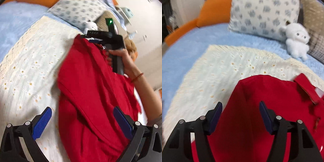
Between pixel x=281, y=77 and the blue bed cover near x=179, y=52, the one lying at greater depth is the blue bed cover near x=179, y=52.
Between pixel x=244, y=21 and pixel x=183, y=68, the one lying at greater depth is pixel x=244, y=21.
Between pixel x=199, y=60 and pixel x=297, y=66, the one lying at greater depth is pixel x=199, y=60.
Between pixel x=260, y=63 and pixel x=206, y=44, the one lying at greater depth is pixel x=206, y=44.
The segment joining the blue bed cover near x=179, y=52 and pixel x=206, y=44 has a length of 22.9 cm.
